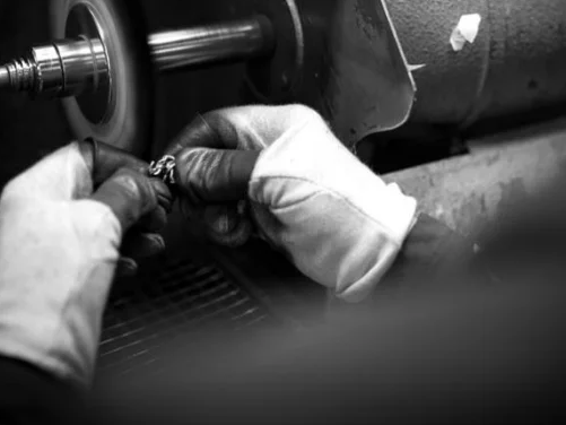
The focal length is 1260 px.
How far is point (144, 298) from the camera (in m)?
1.003
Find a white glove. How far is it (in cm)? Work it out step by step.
Pixel: (295, 193)
Edge pixels: (189, 128), (397, 252)
Size in pixels = sqrt((397 - 189)**2 + (252 - 128)**2) = 242 px
True size ~ 17.5 cm
Depth = focal length * true size / size in pixels = 1260 * 17.5 / 242 = 91.1 cm
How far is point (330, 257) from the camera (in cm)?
90.5
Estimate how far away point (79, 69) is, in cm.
100.8
